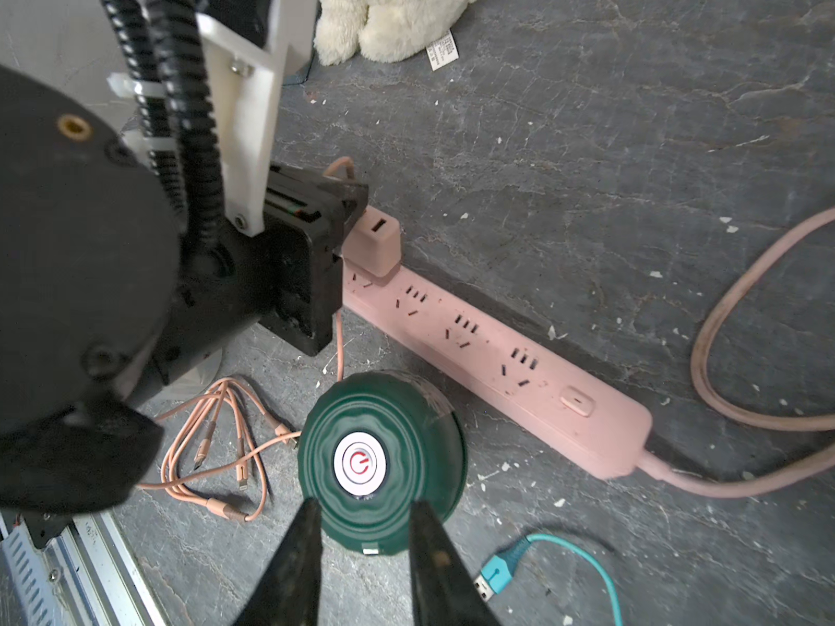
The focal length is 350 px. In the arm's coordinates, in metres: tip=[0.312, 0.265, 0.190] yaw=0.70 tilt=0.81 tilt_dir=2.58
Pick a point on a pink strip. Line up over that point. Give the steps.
Pink strip: at (510, 358)
Where the gripper would land: (415, 481)
Gap right in the image ≈ 0.049 m
Gap up in the image ≈ 0.061 m
Image right, in the arm's axes = (cos(yaw), sin(yaw)) = (cos(0.70), sin(0.70)) = (0.765, 0.644)
Image up, in the arm's axes = (-sin(yaw), cos(yaw)) = (-0.644, 0.765)
Move = gap right × image right + gap up × image up = 0.049 × (0.765, 0.644) + 0.061 × (-0.644, 0.765) = (-0.002, 0.078) m
Target = tip + move = (0.312, 0.265) + (-0.002, 0.078) = (0.310, 0.343) m
Length of the move = √((-0.002)² + 0.078²) = 0.078 m
Already lined up (within 0.02 m)? 0.078 ≥ 0.02, so no
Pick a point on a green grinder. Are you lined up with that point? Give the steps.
Green grinder: at (406, 428)
Where the gripper would land: (415, 481)
Gap right in the image ≈ -0.003 m
Gap up in the image ≈ 0.021 m
Image right, in the arm's axes = (cos(yaw), sin(yaw)) = (cos(0.70), sin(0.70)) = (0.765, 0.644)
Image up, in the arm's axes = (-sin(yaw), cos(yaw)) = (-0.644, 0.765)
Move = gap right × image right + gap up × image up = -0.003 × (0.765, 0.644) + 0.021 × (-0.644, 0.765) = (-0.016, 0.014) m
Target = tip + move = (0.312, 0.265) + (-0.016, 0.014) = (0.296, 0.279) m
Length of the move = √((-0.016)² + 0.014²) = 0.021 m
Lined up (within 0.02 m)? 0.021 ≥ 0.02, so no
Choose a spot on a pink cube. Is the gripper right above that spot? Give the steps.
Pink cube: at (376, 239)
Where the gripper would land: (415, 481)
Gap right in the image ≈ -0.028 m
Gap up in the image ≈ 0.132 m
Image right, in the arm's axes = (cos(yaw), sin(yaw)) = (cos(0.70), sin(0.70)) = (0.765, 0.644)
Image up, in the arm's axes = (-sin(yaw), cos(yaw)) = (-0.644, 0.765)
Move = gap right × image right + gap up × image up = -0.028 × (0.765, 0.644) + 0.132 × (-0.644, 0.765) = (-0.106, 0.083) m
Target = tip + move = (0.312, 0.265) + (-0.106, 0.083) = (0.206, 0.348) m
Length of the move = √((-0.106)² + 0.083²) = 0.135 m
Lined up (within 0.02 m)? 0.135 ≥ 0.02, so no
